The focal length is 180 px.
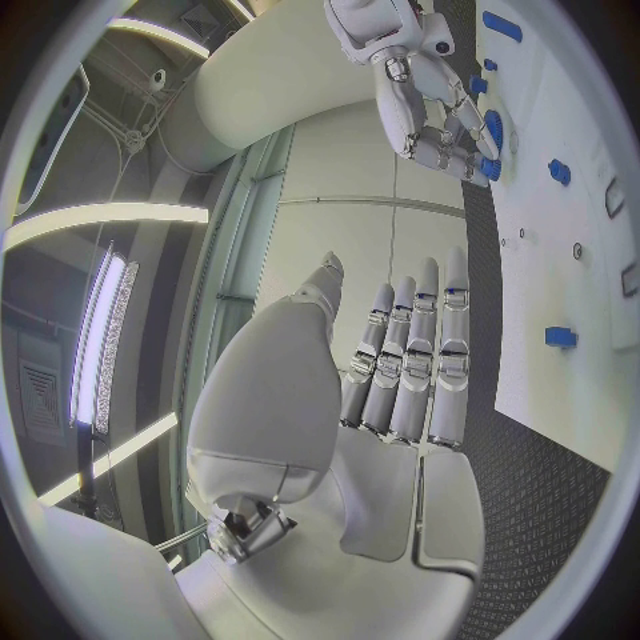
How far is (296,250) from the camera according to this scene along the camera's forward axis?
1.01 metres

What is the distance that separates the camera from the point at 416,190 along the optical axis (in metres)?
0.81

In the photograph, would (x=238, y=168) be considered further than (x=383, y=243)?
Yes

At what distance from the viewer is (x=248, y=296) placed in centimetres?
149.2

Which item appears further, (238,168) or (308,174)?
(238,168)

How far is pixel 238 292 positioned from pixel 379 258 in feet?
4.10

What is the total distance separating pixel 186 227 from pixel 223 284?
1.948 feet

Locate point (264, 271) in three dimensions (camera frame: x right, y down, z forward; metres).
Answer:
(-0.358, -0.261, 1.078)

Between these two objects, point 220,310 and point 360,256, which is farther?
point 220,310

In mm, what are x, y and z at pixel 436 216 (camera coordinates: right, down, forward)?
(605, -453, 778)

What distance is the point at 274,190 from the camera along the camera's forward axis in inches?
58.47

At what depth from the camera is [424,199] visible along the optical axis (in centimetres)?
79.5

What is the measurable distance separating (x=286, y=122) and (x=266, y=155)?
679 millimetres

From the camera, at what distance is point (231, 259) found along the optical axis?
5.200 ft

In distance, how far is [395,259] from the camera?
2.750ft

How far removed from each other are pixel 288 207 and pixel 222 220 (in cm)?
79.5

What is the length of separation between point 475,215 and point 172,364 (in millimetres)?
1993

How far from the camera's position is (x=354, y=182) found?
0.92m

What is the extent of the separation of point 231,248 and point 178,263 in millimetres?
533

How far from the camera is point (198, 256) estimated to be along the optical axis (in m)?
1.27

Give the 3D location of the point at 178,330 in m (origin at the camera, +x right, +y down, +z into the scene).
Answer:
(-1.255, 0.044, 1.286)
